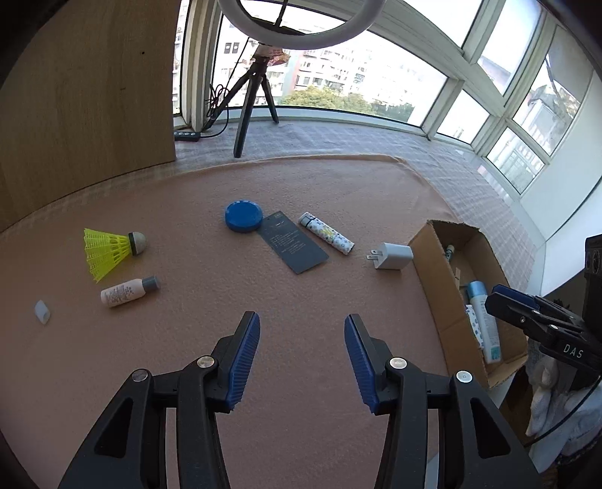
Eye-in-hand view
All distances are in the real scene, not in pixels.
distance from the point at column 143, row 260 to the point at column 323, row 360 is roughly 0.24 m
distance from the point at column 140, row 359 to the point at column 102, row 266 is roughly 0.11 m
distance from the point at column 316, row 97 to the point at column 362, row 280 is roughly 0.54 m
